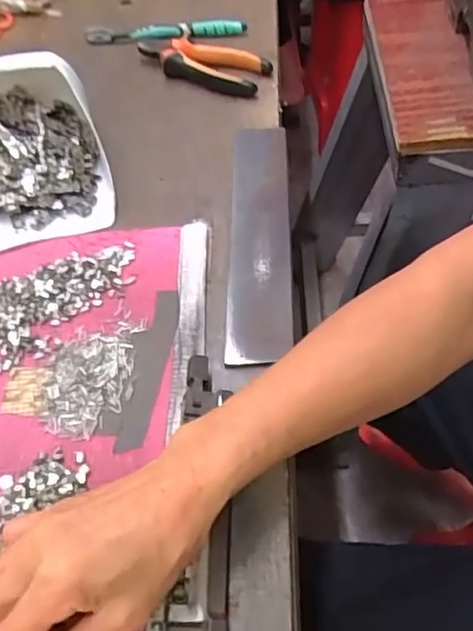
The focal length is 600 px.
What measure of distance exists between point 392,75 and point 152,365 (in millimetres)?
434

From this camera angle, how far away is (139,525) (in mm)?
310

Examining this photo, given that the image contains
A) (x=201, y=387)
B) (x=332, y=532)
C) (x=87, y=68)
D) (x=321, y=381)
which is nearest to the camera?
(x=321, y=381)

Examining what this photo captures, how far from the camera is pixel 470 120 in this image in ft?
1.937

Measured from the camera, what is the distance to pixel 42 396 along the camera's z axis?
1.402ft

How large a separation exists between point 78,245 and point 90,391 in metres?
0.136

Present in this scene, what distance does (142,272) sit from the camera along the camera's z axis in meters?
0.475

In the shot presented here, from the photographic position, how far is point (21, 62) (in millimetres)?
519

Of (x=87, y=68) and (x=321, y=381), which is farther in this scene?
(x=87, y=68)

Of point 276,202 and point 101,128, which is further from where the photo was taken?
point 101,128

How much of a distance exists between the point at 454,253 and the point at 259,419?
157 mm

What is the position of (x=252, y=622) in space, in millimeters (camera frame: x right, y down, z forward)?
(10, 168, 353)

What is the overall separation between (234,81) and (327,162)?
0.423 meters

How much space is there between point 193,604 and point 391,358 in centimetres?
17.3

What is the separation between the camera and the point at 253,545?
0.375m

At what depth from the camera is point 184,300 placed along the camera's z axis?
0.456 m

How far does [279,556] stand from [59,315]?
0.758 ft

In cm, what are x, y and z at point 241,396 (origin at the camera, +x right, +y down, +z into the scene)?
(0.3, 4.7, 36.0)

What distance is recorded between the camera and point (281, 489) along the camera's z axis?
0.386m

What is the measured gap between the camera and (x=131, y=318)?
0.454m

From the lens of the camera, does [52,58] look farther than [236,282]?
Yes

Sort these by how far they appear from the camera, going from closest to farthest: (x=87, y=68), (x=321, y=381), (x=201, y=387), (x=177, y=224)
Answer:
(x=321, y=381) → (x=201, y=387) → (x=177, y=224) → (x=87, y=68)

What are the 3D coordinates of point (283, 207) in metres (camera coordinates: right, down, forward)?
(0.039, -0.091, 0.497)
